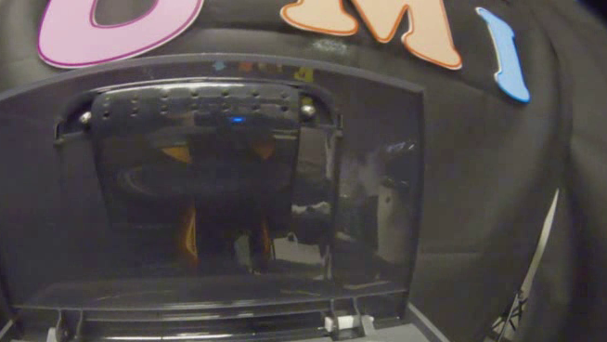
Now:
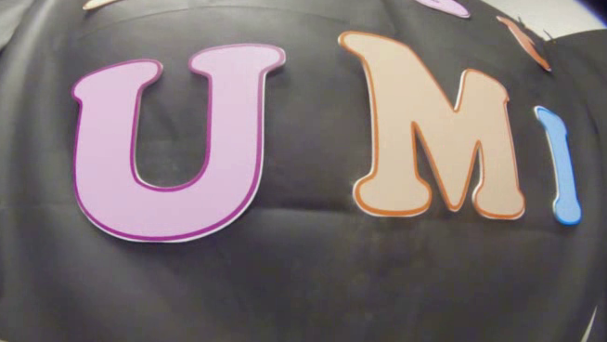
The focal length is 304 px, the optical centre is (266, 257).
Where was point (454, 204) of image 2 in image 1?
[381, 37]
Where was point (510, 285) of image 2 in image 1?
[450, 123]
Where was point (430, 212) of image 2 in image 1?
[358, 38]
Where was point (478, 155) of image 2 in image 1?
[407, 13]
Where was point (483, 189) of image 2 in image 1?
[412, 35]
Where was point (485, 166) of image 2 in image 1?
[415, 22]
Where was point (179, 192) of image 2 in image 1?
[129, 26]
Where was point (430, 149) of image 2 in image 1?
out of view
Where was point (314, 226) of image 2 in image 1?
[245, 42]
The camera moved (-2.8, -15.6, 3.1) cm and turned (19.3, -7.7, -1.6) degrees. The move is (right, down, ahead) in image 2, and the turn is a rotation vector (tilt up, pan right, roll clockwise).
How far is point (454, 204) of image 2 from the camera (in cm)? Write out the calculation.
Match in image 1: (381, 37)
Lens distortion: too large to triangulate
Depth ≈ 34.0 cm
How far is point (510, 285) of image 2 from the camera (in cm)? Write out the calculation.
Match in image 1: (450, 123)
Lens distortion: too large to triangulate
Depth ≈ 36.1 cm
